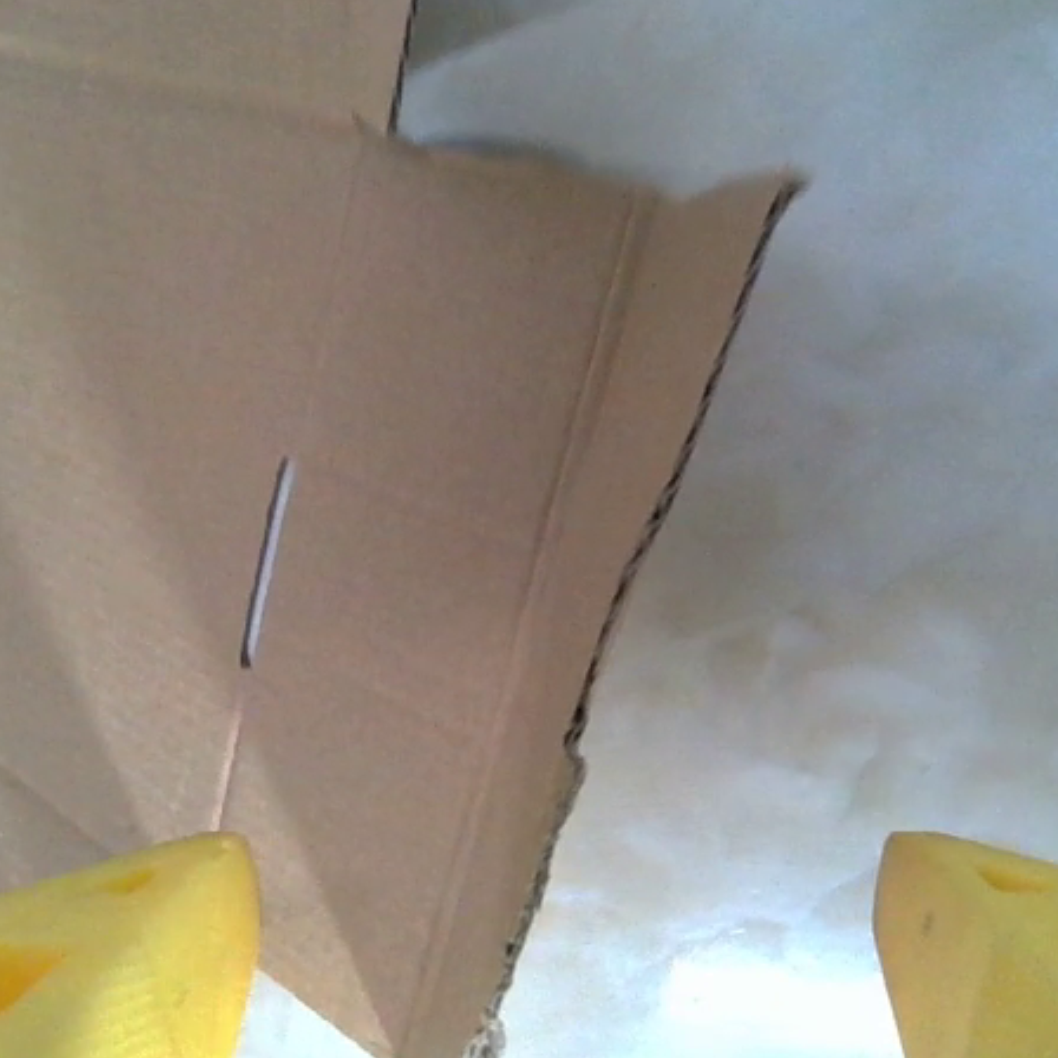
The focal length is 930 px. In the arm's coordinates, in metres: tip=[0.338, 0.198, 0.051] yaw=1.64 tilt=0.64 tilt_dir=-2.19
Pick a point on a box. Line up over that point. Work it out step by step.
Box: at (249, 430)
Going straight down, the gripper lands at: (716, 767)
Error right in the picture ~ -0.088 m
Error up in the picture ~ 0.049 m
Picture right, in the arm's axes = (cos(yaw), sin(yaw)) = (cos(1.64), sin(1.64)) = (-0.069, 0.998)
Picture up, in the arm's axes = (-sin(yaw), cos(yaw)) = (-0.998, -0.069)
Move = error right * picture right + error up * picture up = -0.088 * (-0.069, 0.998) + 0.049 * (-0.998, -0.069) = (-0.043, -0.091) m
Goal = tip + move = (0.338, 0.198) + (-0.043, -0.091) = (0.295, 0.107) m
Length of the move = sqrt((-0.043)**2 + (-0.091)**2) = 0.101 m
Lined up before the move (within 0.02 m)? 0.101 >= 0.02, so no
